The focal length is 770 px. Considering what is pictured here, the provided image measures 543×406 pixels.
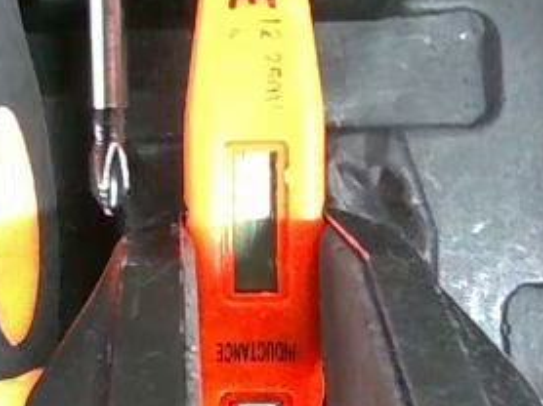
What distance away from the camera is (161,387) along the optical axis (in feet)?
0.209

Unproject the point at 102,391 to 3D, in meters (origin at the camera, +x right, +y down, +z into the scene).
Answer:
(-0.014, 0.016, 0.064)

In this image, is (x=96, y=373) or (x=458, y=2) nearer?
(x=96, y=373)

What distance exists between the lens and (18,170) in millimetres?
99

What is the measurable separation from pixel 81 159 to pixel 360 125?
41 millimetres

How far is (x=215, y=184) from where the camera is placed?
9.2 centimetres

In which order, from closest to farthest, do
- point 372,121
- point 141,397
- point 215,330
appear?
point 141,397, point 215,330, point 372,121

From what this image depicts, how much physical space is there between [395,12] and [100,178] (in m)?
0.051

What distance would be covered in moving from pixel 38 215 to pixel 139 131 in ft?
0.064

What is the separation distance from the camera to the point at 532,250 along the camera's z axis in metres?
0.121

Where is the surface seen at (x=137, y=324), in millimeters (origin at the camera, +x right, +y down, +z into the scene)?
(-12, 11, 71)

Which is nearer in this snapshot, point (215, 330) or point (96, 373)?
point (96, 373)

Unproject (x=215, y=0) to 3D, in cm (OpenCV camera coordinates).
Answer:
(-0.7, -2.5, 9.4)

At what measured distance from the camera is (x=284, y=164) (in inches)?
3.62

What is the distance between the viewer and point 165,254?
86mm

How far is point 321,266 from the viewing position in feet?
0.298

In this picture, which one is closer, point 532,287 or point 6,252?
point 6,252

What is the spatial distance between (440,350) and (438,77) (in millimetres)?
59

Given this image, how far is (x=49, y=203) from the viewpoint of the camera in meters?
0.102

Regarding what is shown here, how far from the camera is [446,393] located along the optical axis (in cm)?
6.6

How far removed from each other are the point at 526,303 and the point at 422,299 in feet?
0.169

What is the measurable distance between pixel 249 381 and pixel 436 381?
0.031 meters

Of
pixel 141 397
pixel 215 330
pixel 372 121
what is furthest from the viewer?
pixel 372 121
